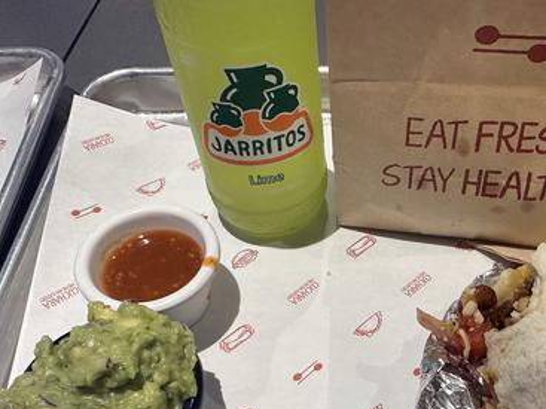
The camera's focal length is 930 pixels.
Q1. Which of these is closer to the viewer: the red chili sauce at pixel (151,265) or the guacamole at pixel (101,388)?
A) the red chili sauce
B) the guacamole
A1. B

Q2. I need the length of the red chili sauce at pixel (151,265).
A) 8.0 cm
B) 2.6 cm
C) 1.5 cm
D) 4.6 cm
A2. D

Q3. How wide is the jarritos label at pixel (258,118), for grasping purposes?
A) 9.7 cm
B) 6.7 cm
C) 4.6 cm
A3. C

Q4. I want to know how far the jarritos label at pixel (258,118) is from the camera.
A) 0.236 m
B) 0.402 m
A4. B

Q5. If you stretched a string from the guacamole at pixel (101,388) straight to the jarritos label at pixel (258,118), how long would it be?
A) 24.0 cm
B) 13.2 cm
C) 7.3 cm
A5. B

